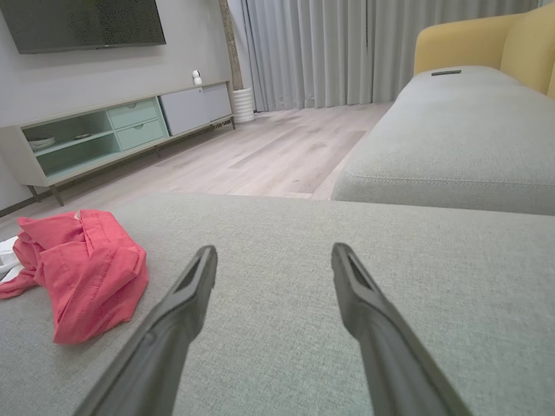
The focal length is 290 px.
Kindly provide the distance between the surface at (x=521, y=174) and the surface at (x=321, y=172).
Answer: 114 cm
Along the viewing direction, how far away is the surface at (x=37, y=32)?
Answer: 175 cm
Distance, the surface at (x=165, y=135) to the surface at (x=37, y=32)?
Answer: 98 cm
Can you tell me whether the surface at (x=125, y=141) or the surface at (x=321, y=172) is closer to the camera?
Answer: The surface at (x=321, y=172)
